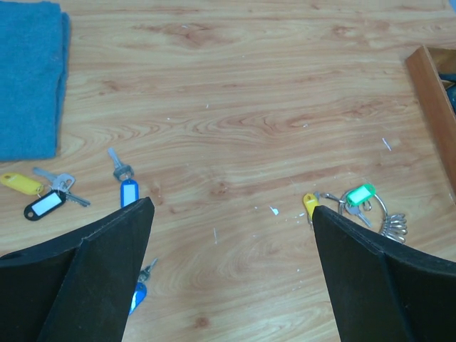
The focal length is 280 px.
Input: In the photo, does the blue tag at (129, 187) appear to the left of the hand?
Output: Yep.
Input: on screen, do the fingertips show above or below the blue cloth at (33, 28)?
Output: Below.
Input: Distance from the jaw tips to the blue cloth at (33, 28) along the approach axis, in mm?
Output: 313
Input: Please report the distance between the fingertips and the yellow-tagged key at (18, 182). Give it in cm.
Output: 32.1
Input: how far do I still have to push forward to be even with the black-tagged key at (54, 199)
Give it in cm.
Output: 10.8
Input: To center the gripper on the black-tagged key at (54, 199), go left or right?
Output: left
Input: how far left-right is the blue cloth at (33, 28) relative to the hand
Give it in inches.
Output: left 11.1
